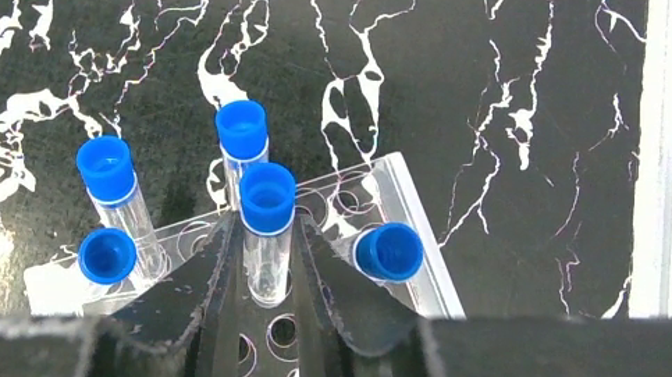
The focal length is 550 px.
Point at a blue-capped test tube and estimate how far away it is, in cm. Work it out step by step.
Position in the image: (388, 252)
Opposite edges: (388, 224), (388, 280)
Size in pixels = 280 - 224 = 56 px
Actual size ≈ 1.4 cm
Distance from the camera = focal length * actual size / size in pixels = 550 * 1.4 / 56 = 13.8 cm
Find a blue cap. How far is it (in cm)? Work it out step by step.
Position in the image: (241, 121)
Opposite edges: (219, 135), (267, 124)
Size in pixels = sqrt((267 - 219)^2 + (135 - 124)^2) = 49 px
Actual size ≈ 1.2 cm
Distance from the camera = focal length * actual size / size in pixels = 550 * 1.2 / 49 = 13.5 cm
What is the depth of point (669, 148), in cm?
23.2
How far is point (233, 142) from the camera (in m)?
0.139
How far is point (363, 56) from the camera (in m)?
0.238
